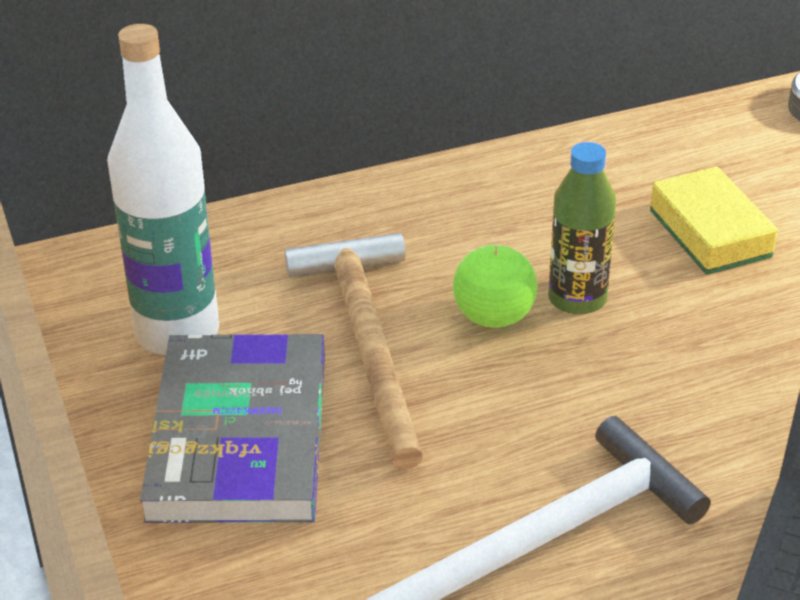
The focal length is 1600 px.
Q: Which is more close to camera, the sponge at (712, 220) or the hammer at (563, 515)?
A: The hammer
Q: I want to know how far the bottle at (160, 205) is from the camera.
A: 131 centimetres
Q: Estimate how far from the lens the surface at (307, 461) is.
A: 127 centimetres
Q: The surface at (216, 239) and the surface at (391, 80): which is further from the camera?
A: The surface at (391, 80)
